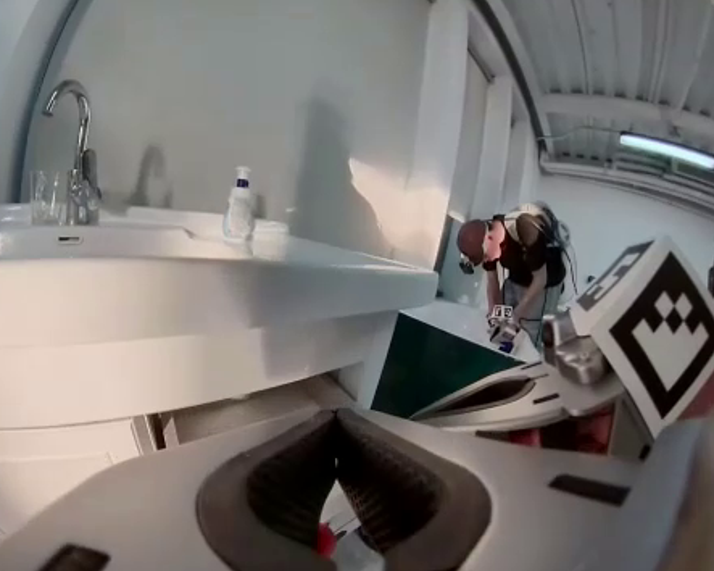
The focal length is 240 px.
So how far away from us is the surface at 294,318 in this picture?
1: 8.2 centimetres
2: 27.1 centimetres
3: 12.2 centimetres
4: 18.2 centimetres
4
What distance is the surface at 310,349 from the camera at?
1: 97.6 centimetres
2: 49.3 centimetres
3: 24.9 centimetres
3
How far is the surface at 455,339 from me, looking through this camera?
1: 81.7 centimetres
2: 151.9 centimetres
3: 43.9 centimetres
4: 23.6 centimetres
3
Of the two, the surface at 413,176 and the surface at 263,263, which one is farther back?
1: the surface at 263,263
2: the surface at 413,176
2
